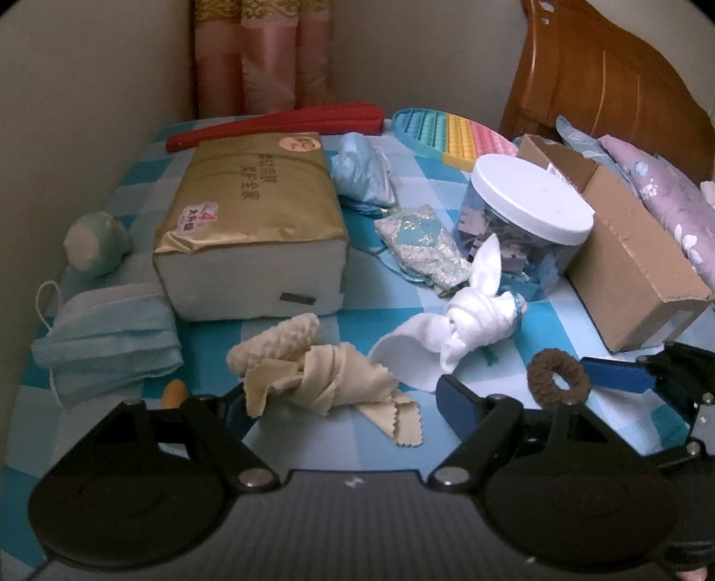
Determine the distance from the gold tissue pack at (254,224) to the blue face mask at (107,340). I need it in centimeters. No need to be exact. 9 cm
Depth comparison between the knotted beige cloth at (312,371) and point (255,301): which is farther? point (255,301)
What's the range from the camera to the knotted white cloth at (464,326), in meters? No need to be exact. 0.16 m
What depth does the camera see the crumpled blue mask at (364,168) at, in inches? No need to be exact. 10 in
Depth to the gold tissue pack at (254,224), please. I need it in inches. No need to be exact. 6 in
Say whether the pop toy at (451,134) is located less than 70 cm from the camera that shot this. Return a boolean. true
